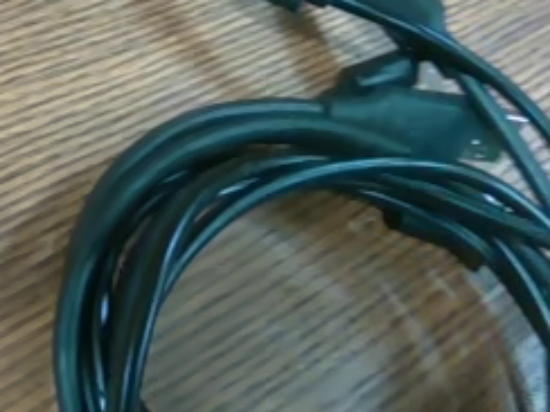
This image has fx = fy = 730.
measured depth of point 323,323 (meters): 0.148
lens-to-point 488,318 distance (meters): 0.170
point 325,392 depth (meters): 0.143
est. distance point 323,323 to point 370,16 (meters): 0.065
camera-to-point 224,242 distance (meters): 0.142
